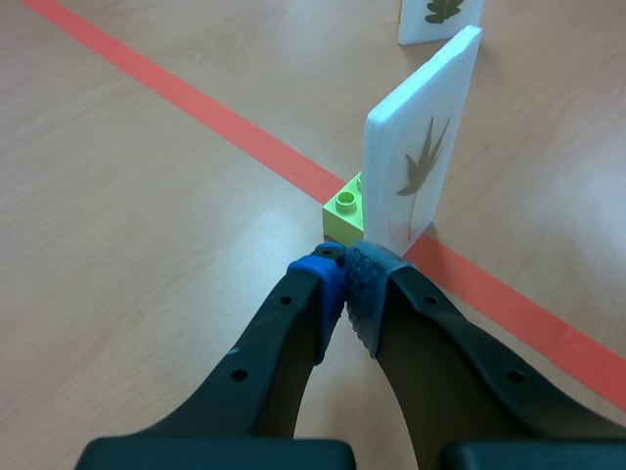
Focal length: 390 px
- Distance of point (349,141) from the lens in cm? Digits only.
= 22.0
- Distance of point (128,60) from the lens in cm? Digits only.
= 26.6
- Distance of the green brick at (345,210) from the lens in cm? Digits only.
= 16.9
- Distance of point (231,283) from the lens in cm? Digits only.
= 16.9
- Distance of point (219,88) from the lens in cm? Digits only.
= 24.8
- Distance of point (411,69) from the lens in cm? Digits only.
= 26.2
